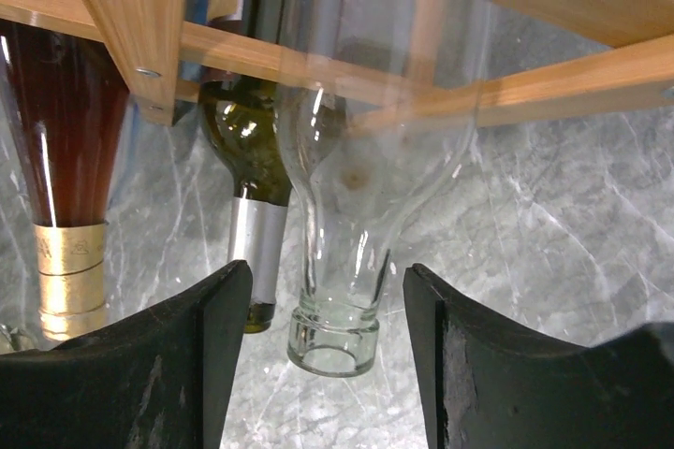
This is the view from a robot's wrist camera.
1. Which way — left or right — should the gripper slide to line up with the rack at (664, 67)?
Right.
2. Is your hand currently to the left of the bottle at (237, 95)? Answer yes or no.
No.
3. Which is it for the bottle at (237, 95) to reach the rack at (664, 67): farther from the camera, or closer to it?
Closer.
